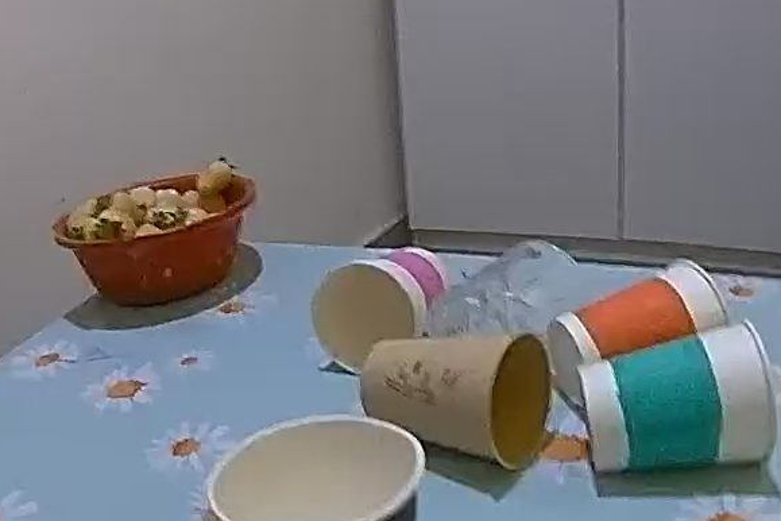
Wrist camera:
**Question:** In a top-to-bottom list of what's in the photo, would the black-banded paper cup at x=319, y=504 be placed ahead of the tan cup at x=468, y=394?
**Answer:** No

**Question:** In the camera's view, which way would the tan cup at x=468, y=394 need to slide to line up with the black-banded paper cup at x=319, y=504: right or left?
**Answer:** Left

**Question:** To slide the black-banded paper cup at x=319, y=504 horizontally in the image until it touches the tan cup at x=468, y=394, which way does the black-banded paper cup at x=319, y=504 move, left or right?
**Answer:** Right

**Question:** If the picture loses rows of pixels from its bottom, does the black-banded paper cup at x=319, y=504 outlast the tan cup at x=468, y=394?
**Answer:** No

